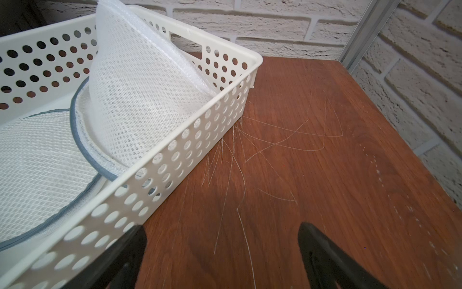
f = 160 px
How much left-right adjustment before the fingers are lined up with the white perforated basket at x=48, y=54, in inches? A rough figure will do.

9 in left.

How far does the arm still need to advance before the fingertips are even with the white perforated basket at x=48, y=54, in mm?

175 mm.

